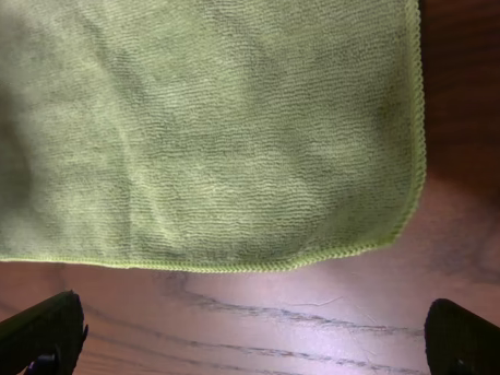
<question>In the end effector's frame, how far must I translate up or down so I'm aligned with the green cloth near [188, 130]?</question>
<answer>up: 1.0in</answer>
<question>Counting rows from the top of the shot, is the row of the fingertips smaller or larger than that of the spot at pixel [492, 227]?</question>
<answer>larger</answer>
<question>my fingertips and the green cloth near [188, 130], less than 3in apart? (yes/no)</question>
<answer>no</answer>
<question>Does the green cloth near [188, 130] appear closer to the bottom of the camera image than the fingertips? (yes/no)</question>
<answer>no</answer>
